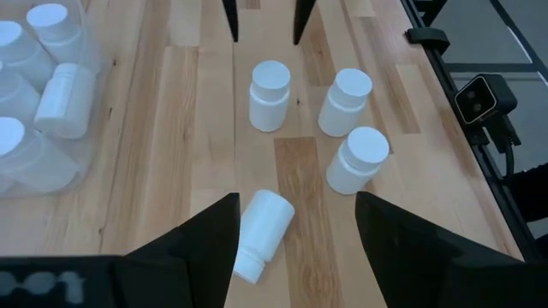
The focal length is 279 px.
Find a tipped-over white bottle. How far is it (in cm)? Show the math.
Pixel: (259, 231)
Edge pixels: (237, 275), (278, 194)
Span in pixels = sqrt((278 - 237)**2 + (275 - 194)**2) = 91 px
Real span ~ 7.1 cm
Distance from the camera = focal length * real span / span in pixels = 279 * 7.1 / 91 = 21.8 cm
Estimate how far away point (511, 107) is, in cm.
29.2
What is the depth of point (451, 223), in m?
0.279
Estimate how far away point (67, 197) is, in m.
0.260
